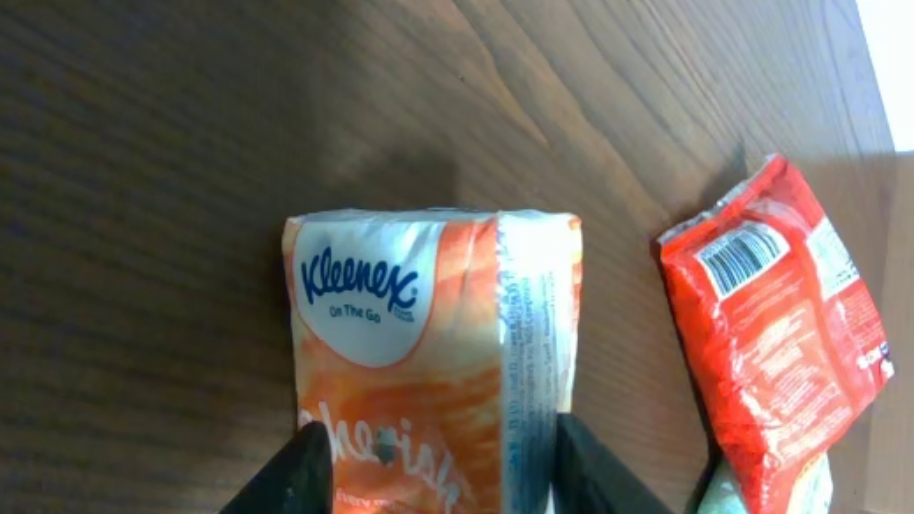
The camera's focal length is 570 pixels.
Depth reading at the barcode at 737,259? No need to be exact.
roughly 23 centimeters
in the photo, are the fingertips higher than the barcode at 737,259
no
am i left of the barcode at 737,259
yes
